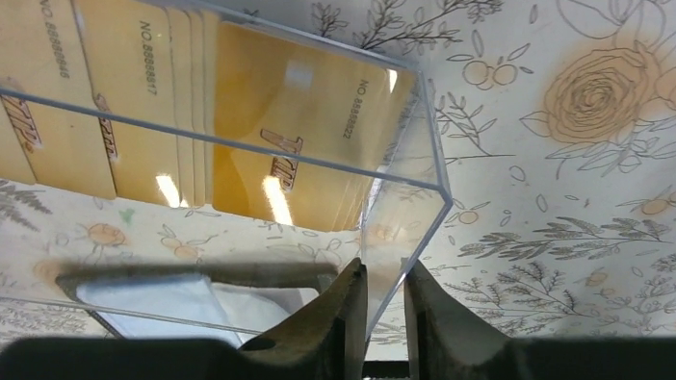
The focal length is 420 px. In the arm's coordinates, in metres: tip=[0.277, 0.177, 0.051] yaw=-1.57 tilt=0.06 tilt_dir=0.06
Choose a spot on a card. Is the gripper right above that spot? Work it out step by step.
Card: at (27, 36)
Spot straight below the gripper: (385, 246)
Error right in the image ≈ -0.113 m
Error up in the image ≈ 0.066 m
Image right, in the arm's axes = (cos(yaw), sin(yaw)) = (cos(-1.57), sin(-1.57)) = (0.001, -1.000)
Image up, in the arm's axes = (-sin(yaw), cos(yaw)) = (1.000, 0.001)
Move = error right × image right + error up × image up = -0.113 × (0.001, -1.000) + 0.066 × (1.000, 0.001) = (0.066, 0.113) m
Target = tip + move = (0.277, 0.177) + (0.066, 0.113) = (0.343, 0.290) m
Distance to move = √(0.066² + 0.113²) = 0.131 m
Lined up (within 0.02 m)? 0.131 ≥ 0.02, so no
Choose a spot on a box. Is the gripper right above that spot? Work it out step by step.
Box: at (208, 144)
Spot straight below the gripper: (385, 246)
Error right in the image ≈ -0.066 m
Error up in the image ≈ 0.026 m
Image right, in the arm's axes = (cos(yaw), sin(yaw)) = (cos(-1.57), sin(-1.57)) = (0.001, -1.000)
Image up, in the arm's axes = (-sin(yaw), cos(yaw)) = (1.000, 0.001)
Move = error right × image right + error up × image up = -0.066 × (0.001, -1.000) + 0.026 × (1.000, 0.001) = (0.026, 0.066) m
Target = tip + move = (0.277, 0.177) + (0.026, 0.066) = (0.303, 0.243) m
Distance to move = √(0.026² + 0.066²) = 0.071 m
Lined up (within 0.02 m)? 0.071 ≥ 0.02, so no
